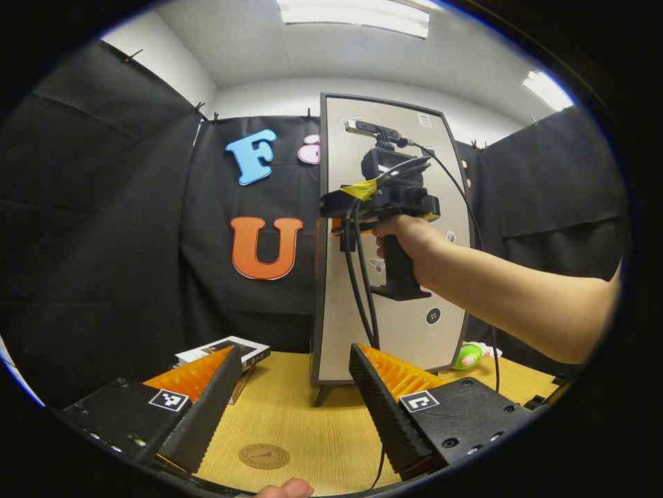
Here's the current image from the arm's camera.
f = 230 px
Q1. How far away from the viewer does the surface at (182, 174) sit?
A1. 30.3 inches

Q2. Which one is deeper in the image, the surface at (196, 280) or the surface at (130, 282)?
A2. the surface at (196, 280)

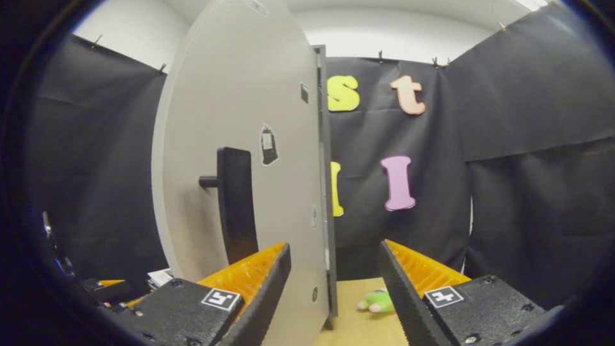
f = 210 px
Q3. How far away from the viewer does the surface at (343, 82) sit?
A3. 38.7 inches

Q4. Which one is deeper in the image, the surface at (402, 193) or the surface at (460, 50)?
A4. the surface at (460, 50)

